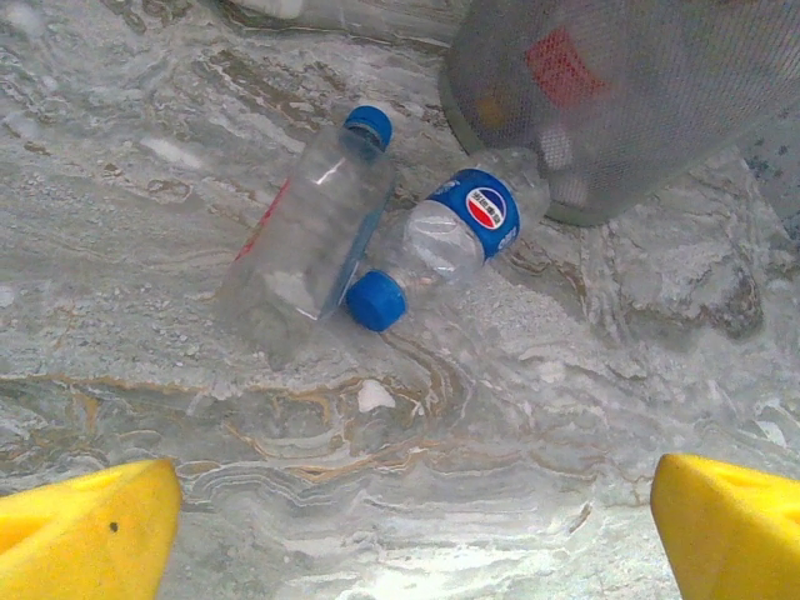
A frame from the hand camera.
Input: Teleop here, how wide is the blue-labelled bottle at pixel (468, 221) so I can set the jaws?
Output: I'd estimate 5.0 centimeters.
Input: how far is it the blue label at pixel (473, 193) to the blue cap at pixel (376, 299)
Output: About 8.8 centimeters.
